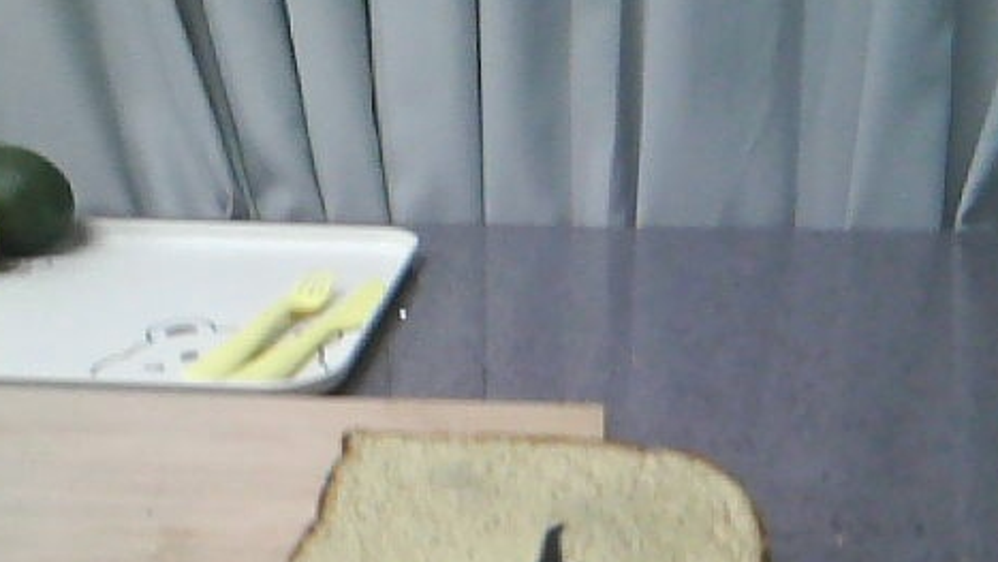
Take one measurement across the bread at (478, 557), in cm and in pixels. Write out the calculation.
Physical size ≈ 14.0 cm
Opposite edges: (292, 556), (766, 559)
Size in pixels = √((766 − 292)² + (559 − 556)²) = 474 px
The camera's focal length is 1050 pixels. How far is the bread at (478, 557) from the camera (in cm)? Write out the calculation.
Depth = focal length × physical size / size in pixels = 1050 × 14.0 / 474 = 31.0 cm
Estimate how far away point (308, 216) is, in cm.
80.4
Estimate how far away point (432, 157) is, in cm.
77.5
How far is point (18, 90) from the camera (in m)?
0.777
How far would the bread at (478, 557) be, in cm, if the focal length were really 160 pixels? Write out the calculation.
Depth = focal length × physical size / size in pixels = 160 × 14.0 / 474 = 4.7 cm
